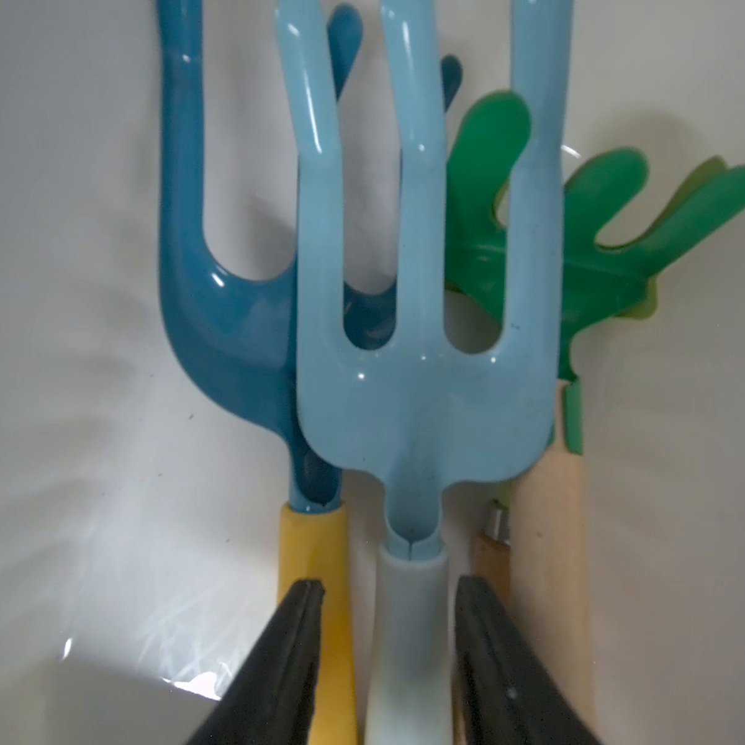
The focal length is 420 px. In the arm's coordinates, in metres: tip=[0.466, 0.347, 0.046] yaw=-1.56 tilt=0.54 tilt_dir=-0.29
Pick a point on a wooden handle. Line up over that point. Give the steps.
Wooden handle: at (560, 640)
Going straight down, the gripper lands at: (365, 558)
Gap right in the picture ~ 0.033 m
Gap up in the picture ~ 0.000 m
Picture right, in the arm's axes = (cos(yaw), sin(yaw)) = (cos(-1.56), sin(-1.56)) = (0.011, -1.000)
Picture up, in the arm's axes = (-sin(yaw), cos(yaw)) = (1.000, 0.011)
Move = gap right * picture right + gap up * picture up = 0.033 * (0.011, -1.000) + 0.000 * (1.000, 0.011) = (0.000, -0.033) m
Target = tip + move = (0.466, 0.347) + (0.000, -0.033) = (0.466, 0.314) m
Length of the move = sqrt(0.000**2 + (-0.033)**2) = 0.033 m
Lined up to begin with (within 0.02 m)? 0.033 >= 0.02, so no
